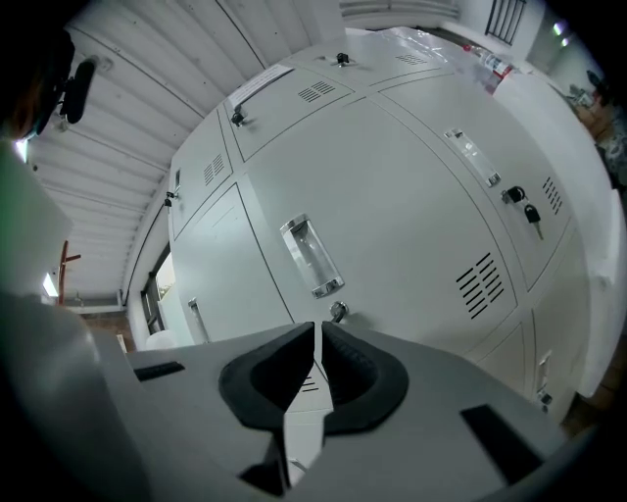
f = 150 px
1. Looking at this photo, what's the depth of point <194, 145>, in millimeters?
346 mm.
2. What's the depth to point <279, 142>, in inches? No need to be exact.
9 in.
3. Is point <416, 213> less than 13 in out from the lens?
Yes.
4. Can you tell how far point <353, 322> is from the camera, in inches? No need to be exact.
6 in.
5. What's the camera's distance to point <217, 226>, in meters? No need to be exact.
0.25 m.
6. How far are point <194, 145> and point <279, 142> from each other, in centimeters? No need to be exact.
39 cm.
